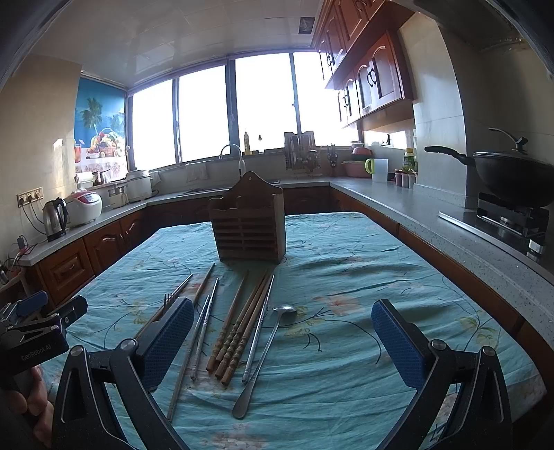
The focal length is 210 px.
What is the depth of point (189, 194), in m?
1.47
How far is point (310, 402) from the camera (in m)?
0.15
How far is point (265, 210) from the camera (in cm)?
39.9
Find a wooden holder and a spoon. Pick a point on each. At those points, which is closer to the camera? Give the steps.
Wooden holder: at (247, 217), depth: about 41.3 cm
Spoon: at (241, 406), depth: about 14.6 cm
Depths: 14.6 < 41.3
Answer: spoon
